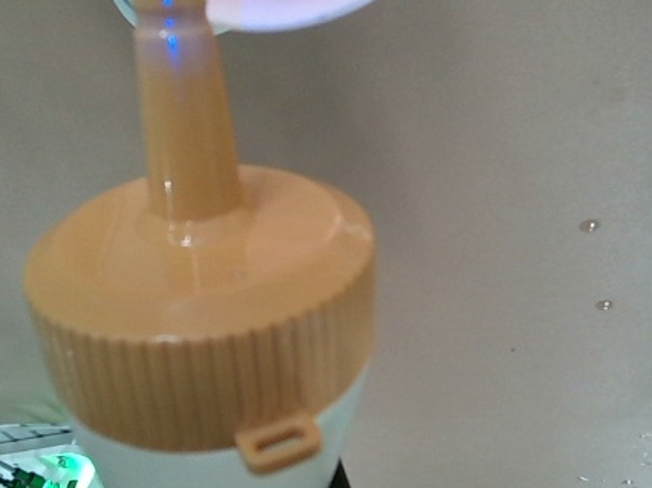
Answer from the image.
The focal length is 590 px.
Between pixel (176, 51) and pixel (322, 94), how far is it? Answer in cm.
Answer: Around 10.5 cm.
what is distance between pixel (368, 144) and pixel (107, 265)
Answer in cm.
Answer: Roughly 20.9 cm in a straight line.
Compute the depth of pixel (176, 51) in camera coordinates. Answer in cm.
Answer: 16.4 cm.
